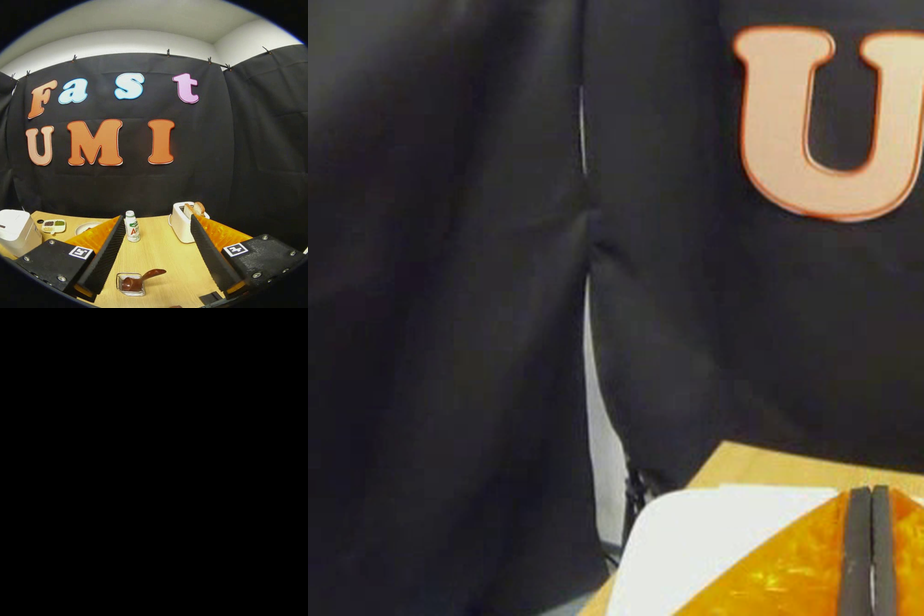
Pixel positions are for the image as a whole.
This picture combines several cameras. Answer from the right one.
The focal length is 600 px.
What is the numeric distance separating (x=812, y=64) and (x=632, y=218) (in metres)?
0.42

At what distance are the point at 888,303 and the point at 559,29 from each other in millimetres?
709

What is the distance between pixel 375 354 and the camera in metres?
0.72

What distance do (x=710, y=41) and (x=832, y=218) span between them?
369mm

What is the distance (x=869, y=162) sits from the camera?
2.345ft

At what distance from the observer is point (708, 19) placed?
2.649 feet

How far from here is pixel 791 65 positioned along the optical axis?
733 mm

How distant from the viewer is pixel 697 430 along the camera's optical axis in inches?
45.35

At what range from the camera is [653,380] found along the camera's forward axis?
112.3 cm

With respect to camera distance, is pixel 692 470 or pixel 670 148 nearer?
pixel 670 148

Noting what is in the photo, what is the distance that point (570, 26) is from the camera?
2.876ft

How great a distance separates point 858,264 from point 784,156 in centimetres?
20.9

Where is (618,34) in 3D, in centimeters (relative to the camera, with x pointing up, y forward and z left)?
(48.7, 86.9, 3.0)

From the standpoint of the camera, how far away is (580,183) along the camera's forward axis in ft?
3.31

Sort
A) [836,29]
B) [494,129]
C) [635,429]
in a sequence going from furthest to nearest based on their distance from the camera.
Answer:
[635,429] > [494,129] > [836,29]

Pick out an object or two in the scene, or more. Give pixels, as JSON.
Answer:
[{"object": "white boxy rice cooker", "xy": [696, 543]}]

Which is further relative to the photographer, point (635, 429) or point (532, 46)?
point (635, 429)

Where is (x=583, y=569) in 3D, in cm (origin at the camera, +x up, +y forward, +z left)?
(-68.7, 129.7, 13.6)
